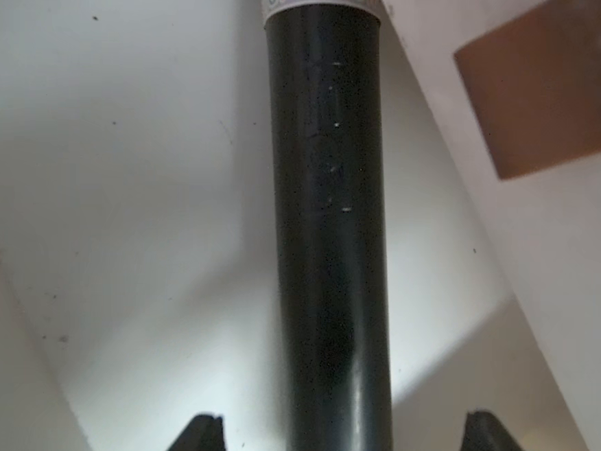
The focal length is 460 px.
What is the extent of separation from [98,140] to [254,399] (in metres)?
0.09

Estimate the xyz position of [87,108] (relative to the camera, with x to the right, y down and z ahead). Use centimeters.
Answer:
(-6.5, -3.5, 14.9)

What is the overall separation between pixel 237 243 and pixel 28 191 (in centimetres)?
6.2

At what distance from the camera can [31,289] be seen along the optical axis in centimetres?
14.9

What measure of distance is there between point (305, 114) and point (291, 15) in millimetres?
25

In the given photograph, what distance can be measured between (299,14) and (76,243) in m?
0.09

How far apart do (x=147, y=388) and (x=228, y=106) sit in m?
0.09

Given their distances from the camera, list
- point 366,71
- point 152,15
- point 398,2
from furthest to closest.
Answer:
point 152,15, point 366,71, point 398,2

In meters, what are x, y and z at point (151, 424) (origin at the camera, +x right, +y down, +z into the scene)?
(-0.044, 0.056, 0.155)

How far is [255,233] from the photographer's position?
0.16m

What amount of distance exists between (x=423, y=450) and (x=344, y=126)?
113mm

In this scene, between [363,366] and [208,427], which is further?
[363,366]

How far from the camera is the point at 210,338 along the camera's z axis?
0.16m

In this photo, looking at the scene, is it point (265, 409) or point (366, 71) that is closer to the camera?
point (366, 71)

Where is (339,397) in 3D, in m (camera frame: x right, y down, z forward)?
(0.010, 0.040, 0.122)

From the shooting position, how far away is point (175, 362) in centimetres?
15.5

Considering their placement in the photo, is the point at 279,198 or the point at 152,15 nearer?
the point at 279,198

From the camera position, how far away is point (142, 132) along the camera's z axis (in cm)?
15.1

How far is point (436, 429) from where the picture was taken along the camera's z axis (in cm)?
16.7

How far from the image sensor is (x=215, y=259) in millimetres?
155

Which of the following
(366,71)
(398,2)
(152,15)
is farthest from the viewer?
(152,15)

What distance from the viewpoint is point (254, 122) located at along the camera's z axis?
15.5 cm

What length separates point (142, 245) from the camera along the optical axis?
6.01 inches
